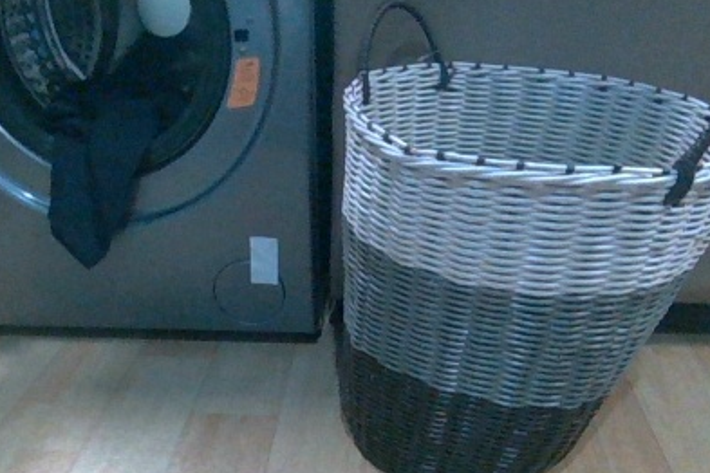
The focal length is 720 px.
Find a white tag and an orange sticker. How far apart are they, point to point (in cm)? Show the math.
White tag: pixel (264, 246), depth ≈ 107.5 cm
Orange sticker: pixel (248, 73), depth ≈ 93.5 cm
Gap in the image plane ≈ 20.8 cm
Depth gap = 107.5 − 93.5 = 14.0 cm
Straight-line distance = √(gap in the image plane² + depth gap²) = √(20.8² + 14.0²) = 25.1 cm
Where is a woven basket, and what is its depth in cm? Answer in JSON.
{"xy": [533, 210], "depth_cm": 65.5}
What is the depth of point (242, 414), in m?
1.03
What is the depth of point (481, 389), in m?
0.78
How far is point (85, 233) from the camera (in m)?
1.02
